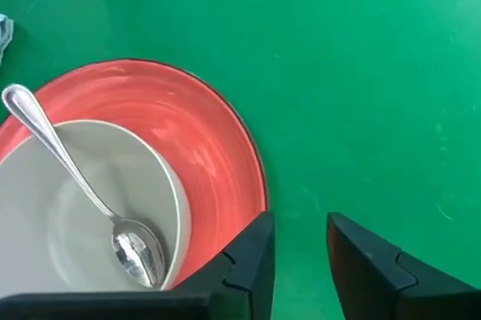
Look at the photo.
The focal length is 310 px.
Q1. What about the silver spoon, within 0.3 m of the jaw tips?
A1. yes

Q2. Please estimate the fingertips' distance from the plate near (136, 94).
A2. around 0.247 m

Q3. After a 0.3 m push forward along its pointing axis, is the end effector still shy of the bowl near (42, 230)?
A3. no

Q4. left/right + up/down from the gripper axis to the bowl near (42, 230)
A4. 0.216 m to the left, then 0.086 m down

